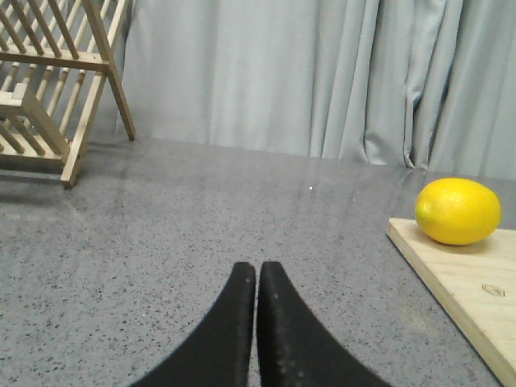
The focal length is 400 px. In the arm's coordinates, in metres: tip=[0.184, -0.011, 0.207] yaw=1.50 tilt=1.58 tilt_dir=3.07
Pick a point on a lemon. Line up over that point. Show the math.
Lemon: pixel (456, 211)
Spot straight below the gripper: below the image
Offset right in the image ~ 0.191 m
Offset up in the image ~ 0.234 m
Image right, in the arm's axes = (cos(yaw), sin(yaw)) = (cos(1.50), sin(1.50)) = (0.071, 0.997)
Image up, in the arm's axes = (-sin(yaw), cos(yaw)) = (-0.997, 0.071)
Move = offset right * image right + offset up * image up = 0.191 * (0.071, 0.997) + 0.234 * (-0.997, 0.071) = (-0.220, 0.207) m
New position = tip + move = (0.184, -0.011) + (-0.220, 0.207) = (-0.036, 0.196) m
Length of the move = sqrt((-0.220)**2 + 0.207**2) = 0.302 m
Lined up before moving (within 0.02 m)? 0.302 >= 0.02, so no
